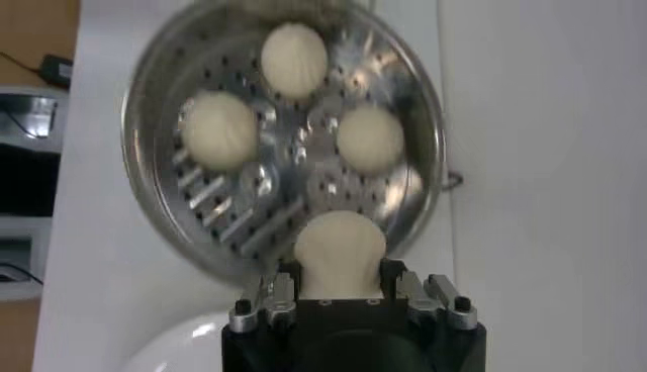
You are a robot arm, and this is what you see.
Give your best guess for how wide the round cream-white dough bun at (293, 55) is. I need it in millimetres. 72mm
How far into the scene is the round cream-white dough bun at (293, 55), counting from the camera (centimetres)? 34.2cm
